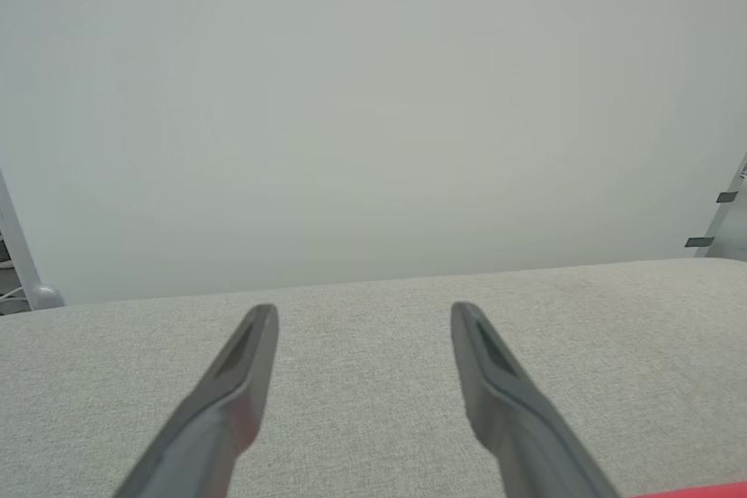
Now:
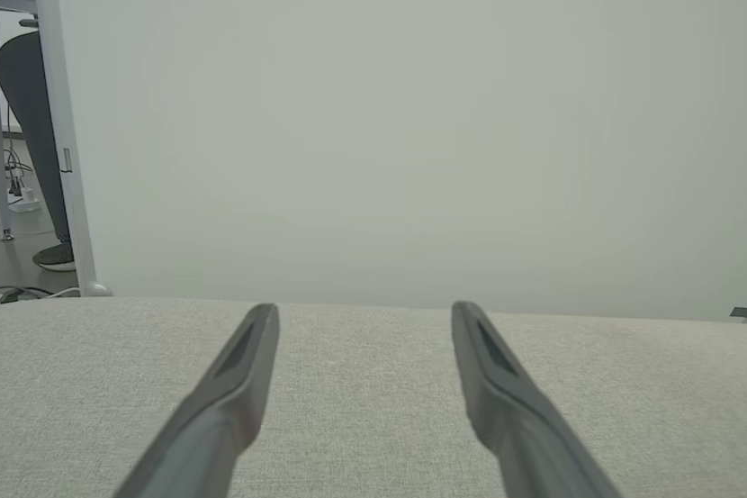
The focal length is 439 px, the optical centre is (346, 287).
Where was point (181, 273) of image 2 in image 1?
[131, 265]
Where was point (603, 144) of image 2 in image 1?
[553, 88]
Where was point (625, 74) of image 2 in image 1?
[571, 11]
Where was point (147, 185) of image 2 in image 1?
[77, 177]
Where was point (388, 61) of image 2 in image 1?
[320, 17]
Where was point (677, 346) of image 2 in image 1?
[632, 293]
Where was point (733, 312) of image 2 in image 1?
[687, 242]
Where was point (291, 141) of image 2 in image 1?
[226, 115]
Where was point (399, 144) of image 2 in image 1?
[342, 107]
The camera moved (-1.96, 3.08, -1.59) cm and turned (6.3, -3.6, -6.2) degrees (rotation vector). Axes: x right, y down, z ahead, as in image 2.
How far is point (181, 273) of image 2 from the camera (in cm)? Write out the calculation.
In image 1: (131, 265)
Lens distortion: small
Corrected for the turn = (131, 265) rotated by (-6.3, 3.6, 6.2) degrees = (166, 292)
Parallax in y = 292 - 273 = 19 px
Pixels from centre = 292 - 287 = 5 px
Depth = (focal length * move down - pixels from centre * move ahead) / parallax = (439 * 3.08 - 5 * (-1.59)) / 19 = (1352.12 - (-7.95)) / 19 = 1360.07 / 19 = 71.6 cm
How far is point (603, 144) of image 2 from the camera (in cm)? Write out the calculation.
In image 1: (553, 88)
Lens distortion: small
Corrected for the turn = (553, 88) rotated by (-6.3, 3.6, 6.2) degrees = (596, 162)
Parallax in y = 162 - 144 = 18 px
Pixels from centre = 162 - 287 = -125 px
Depth = (focal length * move down - pixels from centre * move ahead) / parallax = (439 * 3.08 - (-125) * (-1.59)) / 18 = (1352.12 - 198.75) / 18 = 1153.37 / 18 = 64.1 cm
